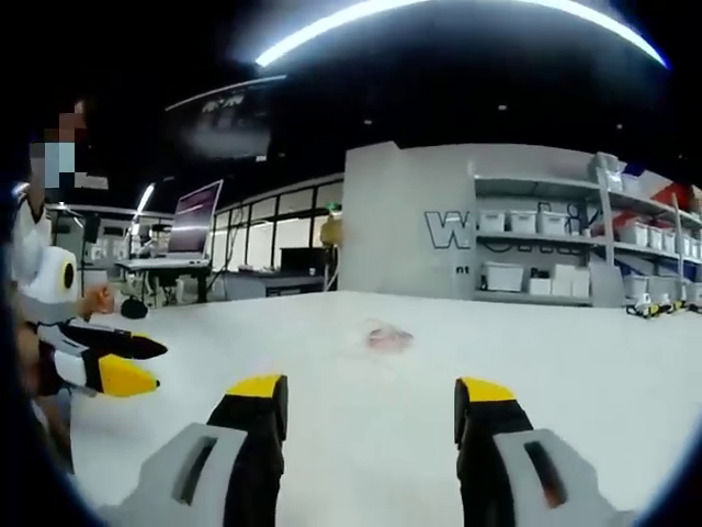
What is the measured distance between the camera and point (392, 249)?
9.412 feet

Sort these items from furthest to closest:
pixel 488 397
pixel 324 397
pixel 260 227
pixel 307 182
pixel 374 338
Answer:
pixel 260 227, pixel 307 182, pixel 374 338, pixel 324 397, pixel 488 397

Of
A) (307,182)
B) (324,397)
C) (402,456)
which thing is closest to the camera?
(402,456)

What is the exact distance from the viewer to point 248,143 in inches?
21.49

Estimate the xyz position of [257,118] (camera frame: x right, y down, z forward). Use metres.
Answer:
(-0.327, -0.478, 0.542)

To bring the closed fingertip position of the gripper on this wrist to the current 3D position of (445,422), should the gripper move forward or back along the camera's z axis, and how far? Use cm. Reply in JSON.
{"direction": "forward", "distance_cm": 3.7}

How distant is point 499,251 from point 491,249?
100 mm

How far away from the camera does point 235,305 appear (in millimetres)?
624

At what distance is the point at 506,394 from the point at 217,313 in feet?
2.027

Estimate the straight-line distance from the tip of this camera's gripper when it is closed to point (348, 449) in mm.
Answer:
76

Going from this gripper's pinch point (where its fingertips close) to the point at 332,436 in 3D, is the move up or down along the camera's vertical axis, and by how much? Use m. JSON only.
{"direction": "down", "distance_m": 0.071}

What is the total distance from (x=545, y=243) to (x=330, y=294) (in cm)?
252.8

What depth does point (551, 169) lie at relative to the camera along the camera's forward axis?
2.022 m

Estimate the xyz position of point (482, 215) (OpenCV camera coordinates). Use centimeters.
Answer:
(118.5, -57.5, 205.8)

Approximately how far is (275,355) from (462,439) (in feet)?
0.963

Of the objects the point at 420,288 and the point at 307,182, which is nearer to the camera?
the point at 420,288

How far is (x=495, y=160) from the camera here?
2.357 metres

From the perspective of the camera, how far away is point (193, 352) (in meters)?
0.256

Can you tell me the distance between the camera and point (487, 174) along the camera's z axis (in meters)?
2.410

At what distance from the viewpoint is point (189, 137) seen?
1.727 feet

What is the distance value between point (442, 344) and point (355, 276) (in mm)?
2595

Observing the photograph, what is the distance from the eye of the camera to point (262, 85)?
52.9 cm

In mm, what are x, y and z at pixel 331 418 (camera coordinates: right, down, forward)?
(-27, 126, 172)

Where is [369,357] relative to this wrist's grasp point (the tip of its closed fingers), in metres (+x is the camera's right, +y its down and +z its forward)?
(-0.003, 0.070, 0.203)

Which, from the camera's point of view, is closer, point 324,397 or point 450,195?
point 324,397

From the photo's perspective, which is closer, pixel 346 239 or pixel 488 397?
pixel 488 397

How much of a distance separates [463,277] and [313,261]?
6.045ft
